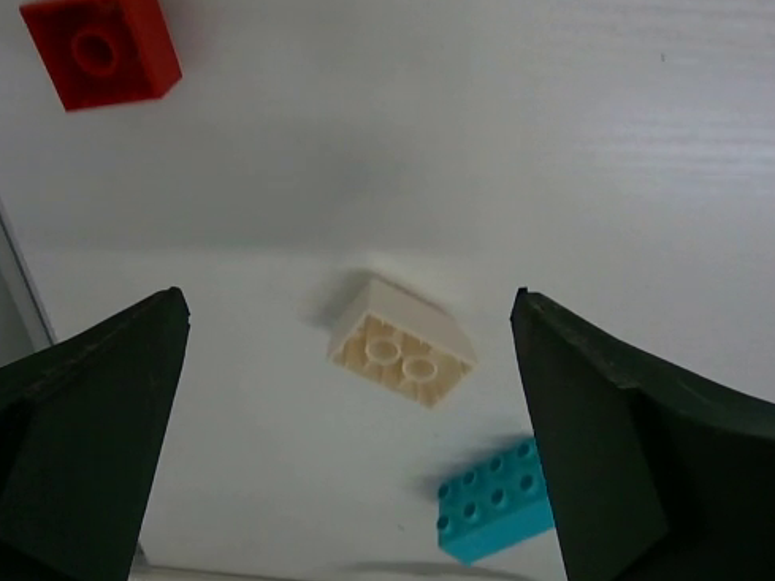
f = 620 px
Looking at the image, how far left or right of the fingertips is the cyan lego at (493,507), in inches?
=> It comes to 2.3 inches to the right.
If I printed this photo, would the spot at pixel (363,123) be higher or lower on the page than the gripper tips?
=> In the photo, the spot at pixel (363,123) appears higher than the gripper tips.
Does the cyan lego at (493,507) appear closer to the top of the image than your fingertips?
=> No.
